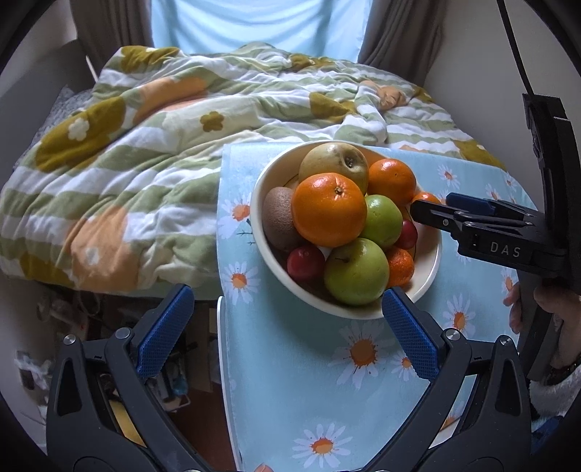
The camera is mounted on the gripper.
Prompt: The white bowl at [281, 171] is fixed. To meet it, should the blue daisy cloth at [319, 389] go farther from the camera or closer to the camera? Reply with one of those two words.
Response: farther

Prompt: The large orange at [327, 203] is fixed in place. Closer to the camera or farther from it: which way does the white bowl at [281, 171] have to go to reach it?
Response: closer

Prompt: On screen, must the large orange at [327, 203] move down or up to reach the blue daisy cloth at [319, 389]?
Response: down

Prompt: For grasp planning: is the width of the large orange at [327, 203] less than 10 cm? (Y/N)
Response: Y

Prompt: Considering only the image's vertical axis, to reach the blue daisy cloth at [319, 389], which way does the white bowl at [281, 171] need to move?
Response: down

